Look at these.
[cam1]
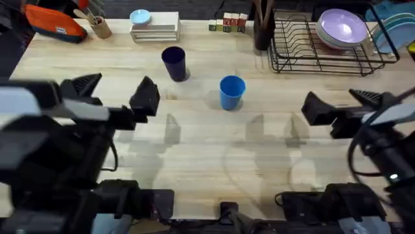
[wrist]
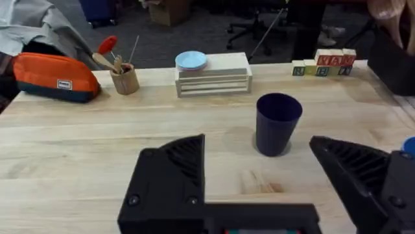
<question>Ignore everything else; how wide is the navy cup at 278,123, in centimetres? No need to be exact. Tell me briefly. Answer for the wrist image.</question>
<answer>roughly 6 cm</answer>
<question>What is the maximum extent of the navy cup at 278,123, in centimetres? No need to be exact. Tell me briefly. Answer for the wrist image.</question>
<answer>It measures roughly 12 cm.</answer>
